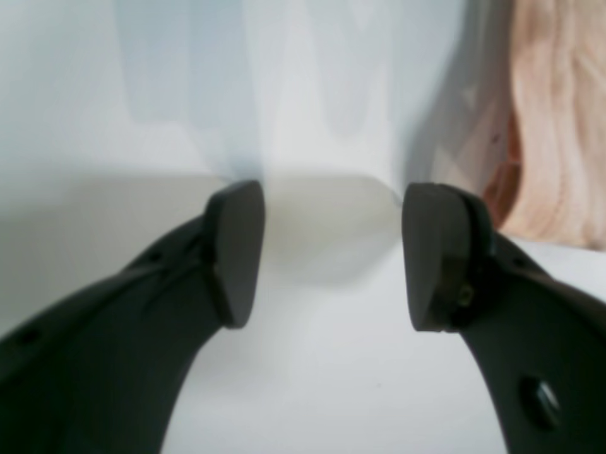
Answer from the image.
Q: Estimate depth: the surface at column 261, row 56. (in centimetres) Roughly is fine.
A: 11 cm
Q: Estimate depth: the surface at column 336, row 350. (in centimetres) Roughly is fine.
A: 12 cm
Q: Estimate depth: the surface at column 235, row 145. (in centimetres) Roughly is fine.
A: 12 cm
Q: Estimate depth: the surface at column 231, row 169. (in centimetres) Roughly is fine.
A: 12 cm
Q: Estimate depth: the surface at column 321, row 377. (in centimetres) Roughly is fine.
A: 12 cm
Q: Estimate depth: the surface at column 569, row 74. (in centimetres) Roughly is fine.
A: 10 cm
